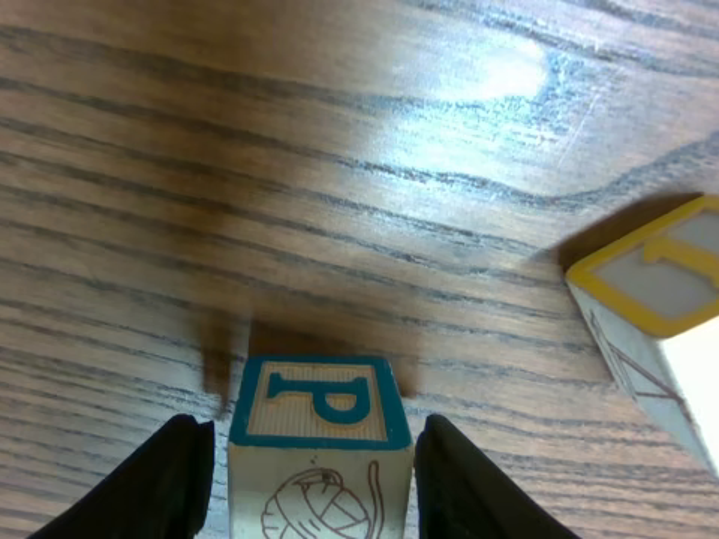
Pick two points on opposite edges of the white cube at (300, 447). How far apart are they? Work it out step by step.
Physical size ≈ 2.9 cm
Edges: (229, 447), (411, 447)
Size in the image = 411 − 229 = 182 px
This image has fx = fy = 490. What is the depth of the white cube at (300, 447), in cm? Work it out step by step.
Distance from the camera = focal length × physical size / size in the image = 490 × 2.9 / 182 = 7.8 cm
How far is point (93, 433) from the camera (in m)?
0.110
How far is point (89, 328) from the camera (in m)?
0.102
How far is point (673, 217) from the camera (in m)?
0.088
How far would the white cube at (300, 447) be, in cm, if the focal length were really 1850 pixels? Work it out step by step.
Distance from the camera = focal length × physical size / size in the image = 1850 × 2.9 / 182 = 29.5 cm
